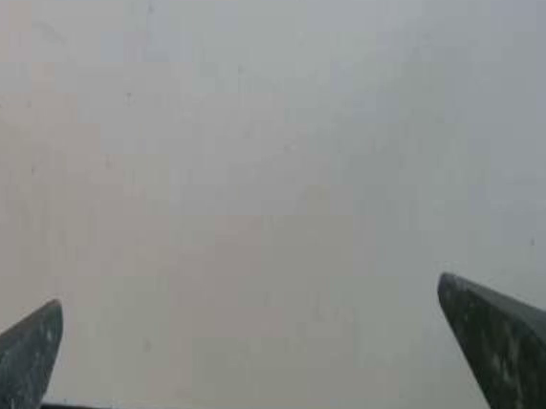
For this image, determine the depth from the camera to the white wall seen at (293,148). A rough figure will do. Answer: In this image, the depth of the white wall seen at (293,148) is roughly 698 millimeters.
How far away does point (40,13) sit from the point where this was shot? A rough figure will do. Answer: Measured from the camera, point (40,13) is 580 millimeters away.
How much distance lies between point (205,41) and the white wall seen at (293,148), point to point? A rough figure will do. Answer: The distance from point (205,41) to the white wall seen at (293,148) is 171 millimeters.
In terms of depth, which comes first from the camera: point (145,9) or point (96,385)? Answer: Looking at point (145,9) and point (96,385), the camera sits closer to point (145,9).
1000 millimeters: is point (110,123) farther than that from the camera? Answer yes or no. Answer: No
